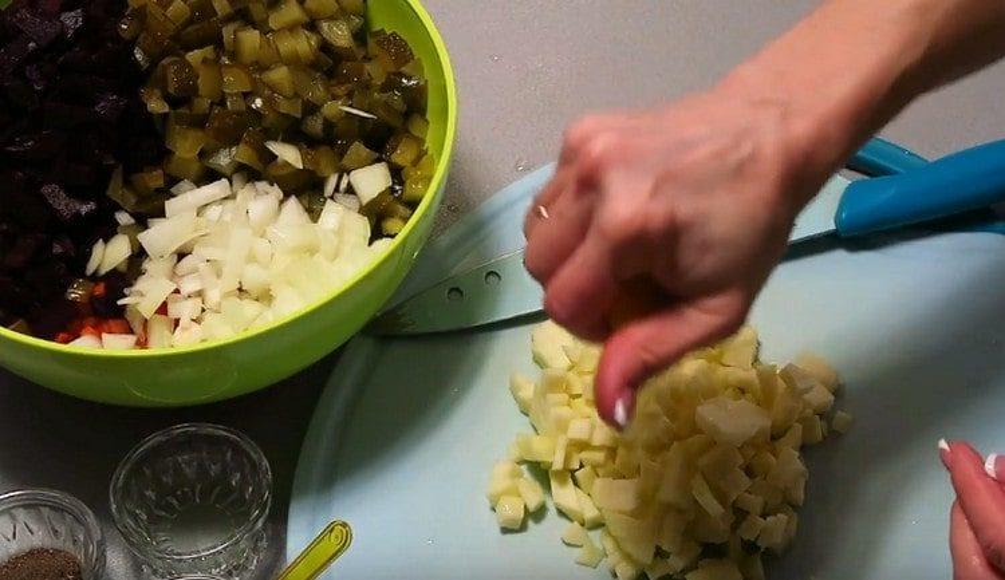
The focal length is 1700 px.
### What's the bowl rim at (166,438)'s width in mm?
Around 62 millimetres

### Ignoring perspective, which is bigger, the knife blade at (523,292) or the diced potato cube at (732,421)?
The knife blade

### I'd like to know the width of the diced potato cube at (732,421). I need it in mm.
Around 16 millimetres

